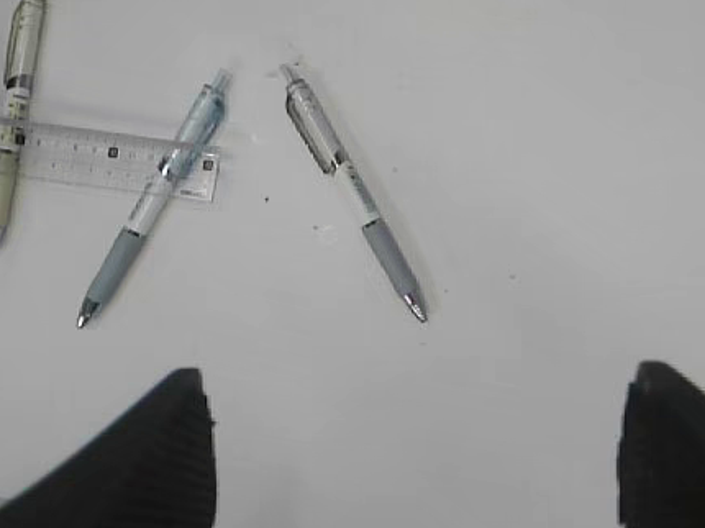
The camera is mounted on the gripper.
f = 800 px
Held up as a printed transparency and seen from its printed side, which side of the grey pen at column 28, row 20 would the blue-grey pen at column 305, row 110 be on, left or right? right
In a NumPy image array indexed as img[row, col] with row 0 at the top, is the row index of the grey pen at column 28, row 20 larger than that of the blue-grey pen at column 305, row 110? no
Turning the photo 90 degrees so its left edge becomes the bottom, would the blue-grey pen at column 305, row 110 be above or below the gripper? below
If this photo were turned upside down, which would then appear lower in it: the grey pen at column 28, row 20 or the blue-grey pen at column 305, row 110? the grey pen
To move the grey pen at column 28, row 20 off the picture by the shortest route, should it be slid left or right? left
